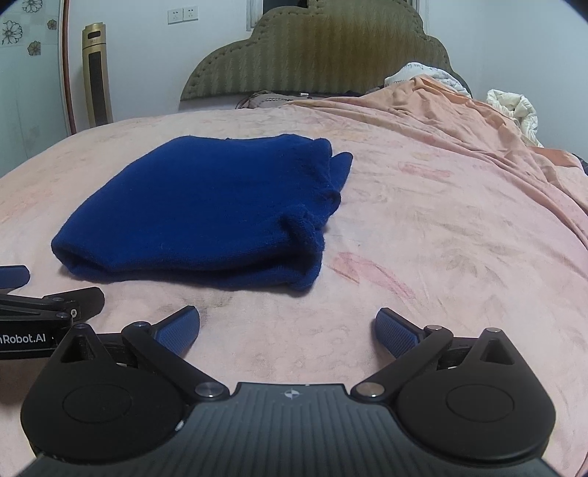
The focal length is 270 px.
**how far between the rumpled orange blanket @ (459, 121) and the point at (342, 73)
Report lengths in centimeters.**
108.1

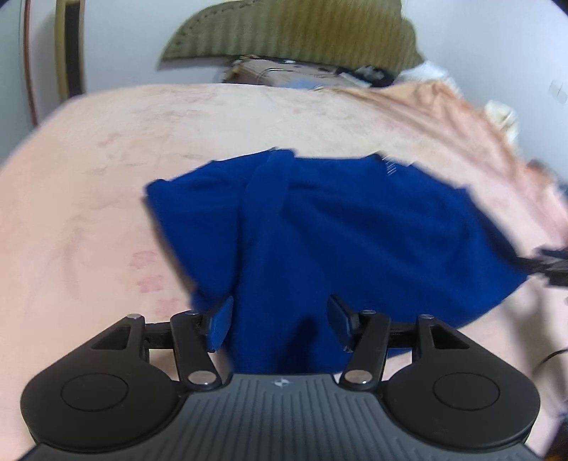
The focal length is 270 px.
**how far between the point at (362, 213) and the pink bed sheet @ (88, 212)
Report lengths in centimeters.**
27.0

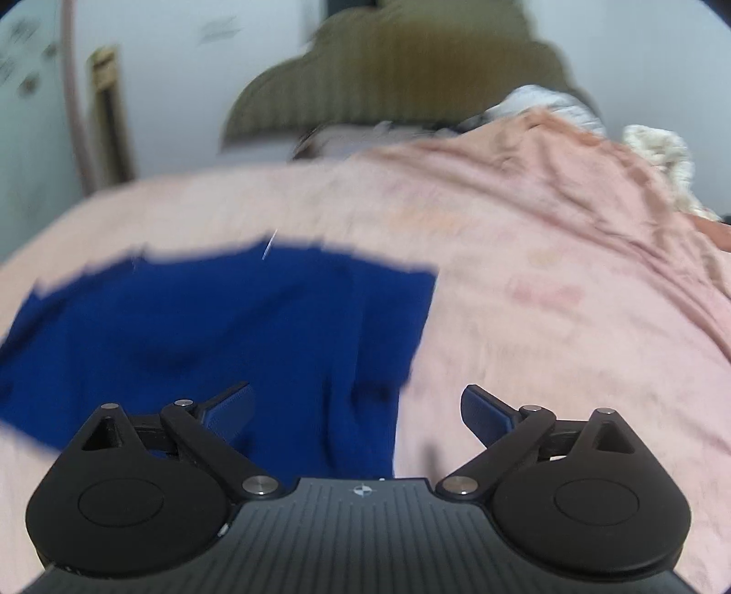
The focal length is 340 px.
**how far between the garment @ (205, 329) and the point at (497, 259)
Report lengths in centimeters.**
28.0

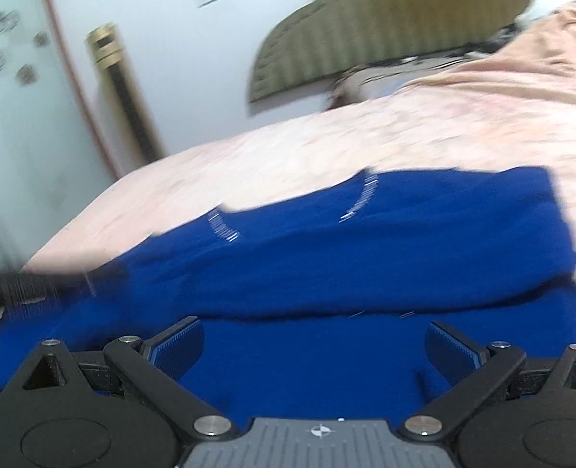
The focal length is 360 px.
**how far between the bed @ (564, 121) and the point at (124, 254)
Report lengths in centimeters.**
55.7

